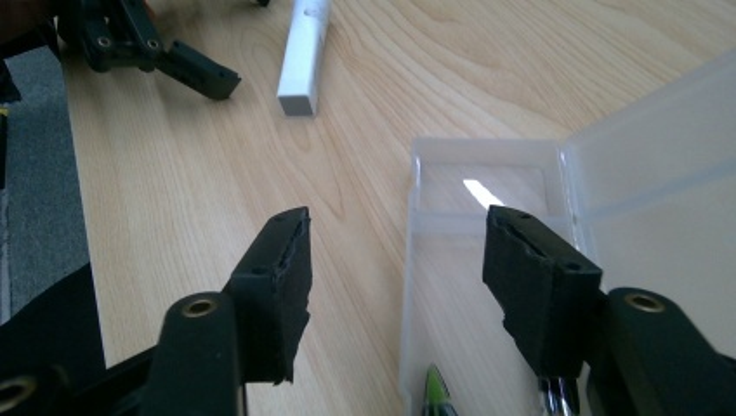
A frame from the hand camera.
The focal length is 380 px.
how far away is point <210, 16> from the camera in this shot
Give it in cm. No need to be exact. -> 28
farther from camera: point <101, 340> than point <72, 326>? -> No
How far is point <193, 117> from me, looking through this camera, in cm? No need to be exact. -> 24
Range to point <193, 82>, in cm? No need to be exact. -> 22
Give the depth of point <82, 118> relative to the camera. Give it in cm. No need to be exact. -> 24
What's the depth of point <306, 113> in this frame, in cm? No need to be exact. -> 22
